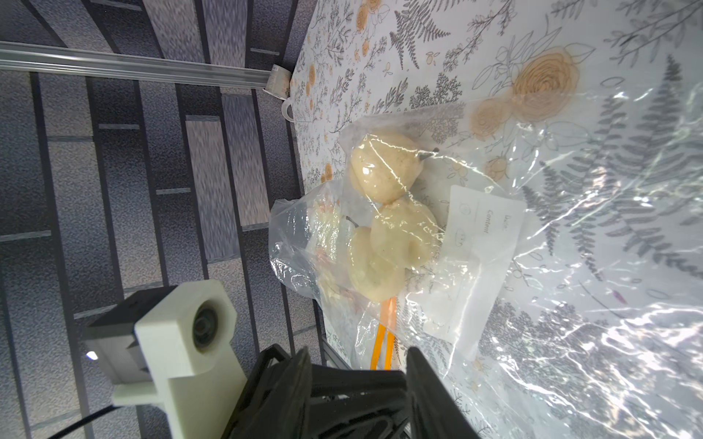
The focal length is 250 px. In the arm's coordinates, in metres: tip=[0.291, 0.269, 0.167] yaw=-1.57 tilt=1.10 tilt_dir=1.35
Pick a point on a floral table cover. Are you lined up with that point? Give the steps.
Floral table cover: pixel (587, 364)
Spot straight below the gripper: (567, 271)
Gap right in the image ≈ 0.021 m
Gap up in the image ≈ -0.054 m
Image right, in the arm's axes = (cos(yaw), sin(yaw)) = (cos(-1.57), sin(-1.57)) = (0.001, -1.000)
Image up, in the arm's axes = (-sin(yaw), cos(yaw)) = (1.000, 0.001)
Move = gap right * image right + gap up * image up = 0.021 * (0.001, -1.000) + (-0.054) * (1.000, 0.001) = (-0.054, -0.021) m
Goal = tip + move = (0.291, 0.269) + (-0.054, -0.021) = (0.237, 0.248) m
Length of the move = sqrt((-0.054)^2 + (-0.021)^2) = 0.058 m
Lined up (within 0.02 m)? 0.058 >= 0.02, so no
